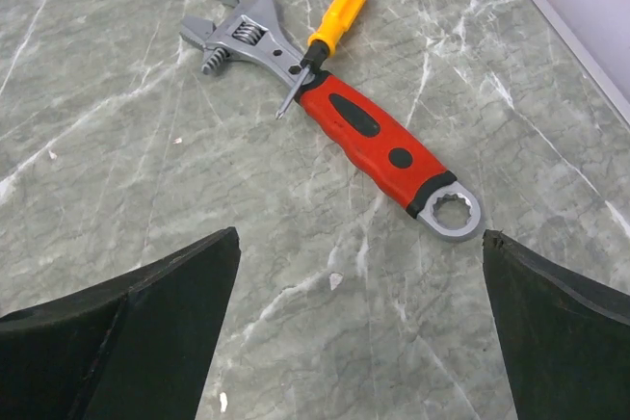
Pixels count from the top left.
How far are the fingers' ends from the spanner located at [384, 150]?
0.094 m
